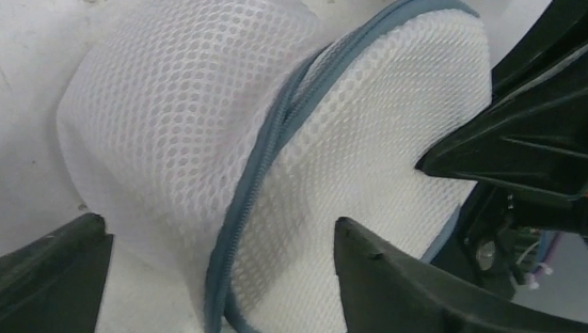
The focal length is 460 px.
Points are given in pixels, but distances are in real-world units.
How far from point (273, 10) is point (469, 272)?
363 millimetres

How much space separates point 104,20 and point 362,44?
13.5 cm

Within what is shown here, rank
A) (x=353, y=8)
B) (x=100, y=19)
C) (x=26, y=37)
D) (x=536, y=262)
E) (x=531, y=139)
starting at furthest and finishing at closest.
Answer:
1. (x=536, y=262)
2. (x=353, y=8)
3. (x=531, y=139)
4. (x=100, y=19)
5. (x=26, y=37)

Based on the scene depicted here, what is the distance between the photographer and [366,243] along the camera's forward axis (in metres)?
0.117

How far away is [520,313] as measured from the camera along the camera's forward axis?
7.8cm

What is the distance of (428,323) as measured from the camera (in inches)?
3.04

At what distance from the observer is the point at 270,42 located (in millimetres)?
150

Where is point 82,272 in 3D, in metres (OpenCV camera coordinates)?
(-0.056, 0.028, 0.116)

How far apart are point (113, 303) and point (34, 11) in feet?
0.460

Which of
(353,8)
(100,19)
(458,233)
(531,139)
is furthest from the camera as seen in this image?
(458,233)

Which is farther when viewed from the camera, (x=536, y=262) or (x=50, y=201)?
(x=536, y=262)

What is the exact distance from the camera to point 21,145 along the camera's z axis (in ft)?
0.611

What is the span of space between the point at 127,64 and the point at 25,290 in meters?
0.089

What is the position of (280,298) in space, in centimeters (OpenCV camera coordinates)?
(-0.5, 4.7, 16.4)

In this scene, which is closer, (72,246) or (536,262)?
(72,246)

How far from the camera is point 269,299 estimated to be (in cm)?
16.0

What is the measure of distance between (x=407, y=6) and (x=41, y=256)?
130 millimetres

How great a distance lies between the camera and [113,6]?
213 mm

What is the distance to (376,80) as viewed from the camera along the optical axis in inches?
5.86

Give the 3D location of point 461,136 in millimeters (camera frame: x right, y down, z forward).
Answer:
(76, -14, 223)

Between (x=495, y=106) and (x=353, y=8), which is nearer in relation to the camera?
(x=495, y=106)

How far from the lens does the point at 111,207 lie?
0.178 m

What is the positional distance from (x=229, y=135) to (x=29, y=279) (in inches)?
2.73
